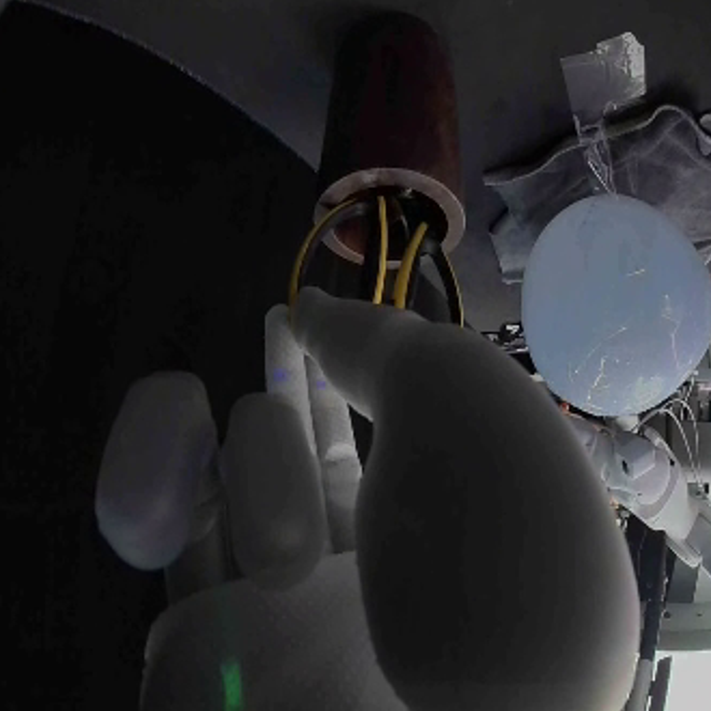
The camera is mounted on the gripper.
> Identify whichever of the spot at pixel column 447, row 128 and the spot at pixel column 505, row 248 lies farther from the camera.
spot at pixel column 505, row 248
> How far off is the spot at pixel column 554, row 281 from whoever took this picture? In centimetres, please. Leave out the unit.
20.5
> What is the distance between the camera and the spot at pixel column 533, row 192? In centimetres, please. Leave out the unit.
23.6
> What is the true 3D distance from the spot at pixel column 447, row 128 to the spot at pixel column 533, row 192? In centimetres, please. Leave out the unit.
16.9
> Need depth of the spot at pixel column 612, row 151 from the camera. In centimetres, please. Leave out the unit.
15.2
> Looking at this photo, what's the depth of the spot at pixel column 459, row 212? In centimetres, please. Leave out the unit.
13.4
